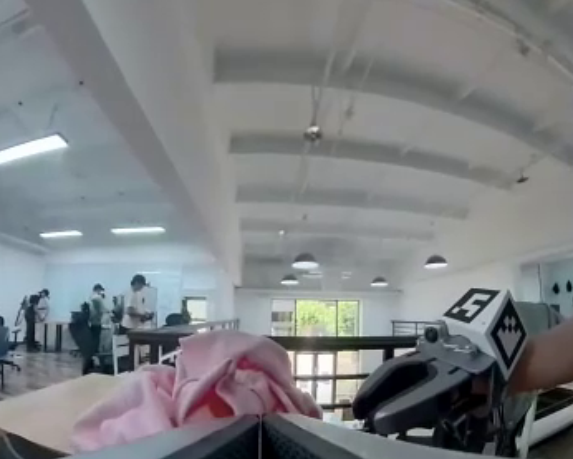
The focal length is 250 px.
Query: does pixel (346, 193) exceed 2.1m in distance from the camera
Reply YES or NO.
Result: YES
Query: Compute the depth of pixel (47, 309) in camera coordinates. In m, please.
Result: Roughly 3.94m
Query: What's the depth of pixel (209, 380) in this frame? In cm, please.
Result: Roughly 16cm
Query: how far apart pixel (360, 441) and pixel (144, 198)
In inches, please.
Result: Roughly 201in
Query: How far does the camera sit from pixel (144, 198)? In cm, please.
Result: Roughly 435cm
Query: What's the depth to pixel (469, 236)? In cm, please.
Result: Roughly 534cm
